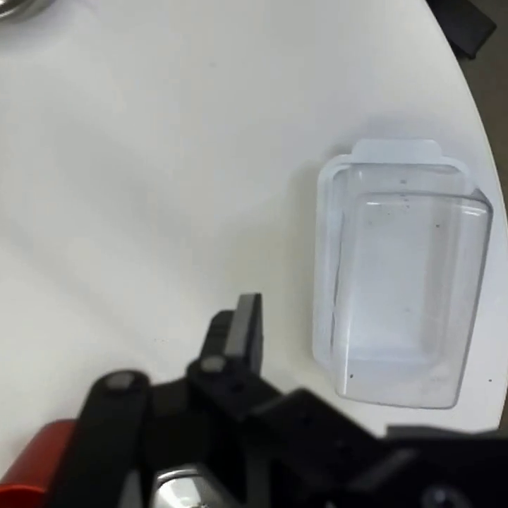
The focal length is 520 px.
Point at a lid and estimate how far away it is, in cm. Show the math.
Position in the image: (403, 207)
Edges: (397, 405), (406, 140)
Apparent span = √((406 − 397)² + (405 − 140)²) = 265 px
Actual span ≈ 19.6 cm
Distance = focal length × actual span / apparent span = 520 × 19.6 / 265 = 38.5 cm
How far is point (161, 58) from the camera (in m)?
0.345
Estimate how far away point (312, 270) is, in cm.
39.0
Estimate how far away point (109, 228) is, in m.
0.384
